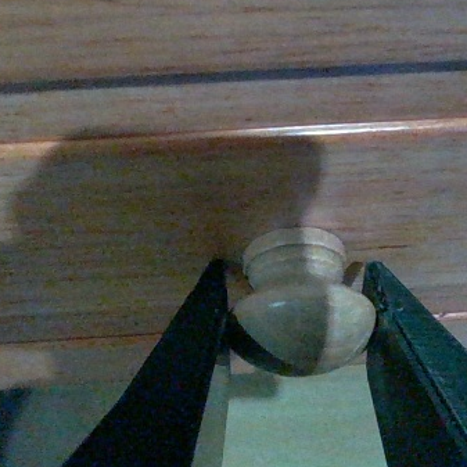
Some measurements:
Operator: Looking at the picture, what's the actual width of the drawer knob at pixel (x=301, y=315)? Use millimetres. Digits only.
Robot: 19
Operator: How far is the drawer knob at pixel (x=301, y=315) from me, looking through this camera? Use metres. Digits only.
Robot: 0.083
